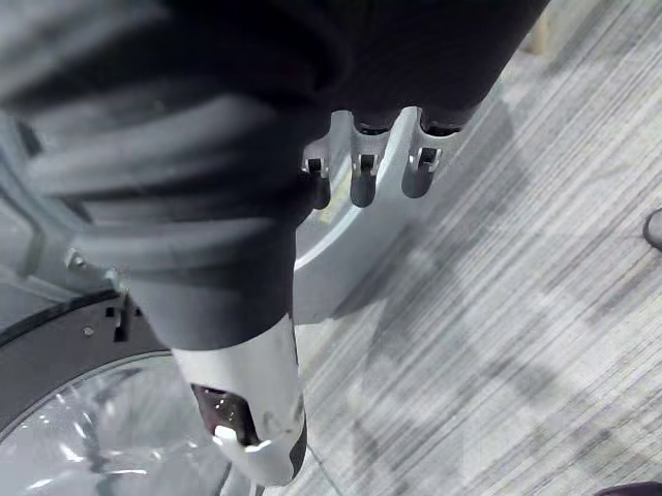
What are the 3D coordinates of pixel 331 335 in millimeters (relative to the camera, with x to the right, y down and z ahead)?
(25, 176, 723)

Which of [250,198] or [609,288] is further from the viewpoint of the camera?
[609,288]

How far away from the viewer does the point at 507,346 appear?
0.529m

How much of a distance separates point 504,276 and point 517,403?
0.208 metres

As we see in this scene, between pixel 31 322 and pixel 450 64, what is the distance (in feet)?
1.212

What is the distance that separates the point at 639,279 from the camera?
44.5 centimetres

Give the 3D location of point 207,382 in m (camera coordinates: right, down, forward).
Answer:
(-0.021, 0.024, 0.060)

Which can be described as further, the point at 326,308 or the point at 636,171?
the point at 326,308

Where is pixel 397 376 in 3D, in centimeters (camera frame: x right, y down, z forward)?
(15.4, 23.5, 63.0)

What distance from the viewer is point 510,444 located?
0.515 m

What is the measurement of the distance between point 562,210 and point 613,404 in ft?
0.967

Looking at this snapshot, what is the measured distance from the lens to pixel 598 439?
45.5cm

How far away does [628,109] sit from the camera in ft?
1.518

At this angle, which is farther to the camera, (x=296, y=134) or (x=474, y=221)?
(x=474, y=221)

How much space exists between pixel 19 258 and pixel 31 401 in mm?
113

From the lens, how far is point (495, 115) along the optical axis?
0.565m

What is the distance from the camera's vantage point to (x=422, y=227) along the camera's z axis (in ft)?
2.049

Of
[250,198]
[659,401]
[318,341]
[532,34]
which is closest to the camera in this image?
[250,198]

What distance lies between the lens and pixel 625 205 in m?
0.459

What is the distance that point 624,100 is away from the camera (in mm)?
466

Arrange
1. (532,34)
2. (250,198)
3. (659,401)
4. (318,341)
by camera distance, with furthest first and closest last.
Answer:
(318,341), (532,34), (659,401), (250,198)

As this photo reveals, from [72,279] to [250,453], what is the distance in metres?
0.298

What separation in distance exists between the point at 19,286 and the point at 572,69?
76.8 cm
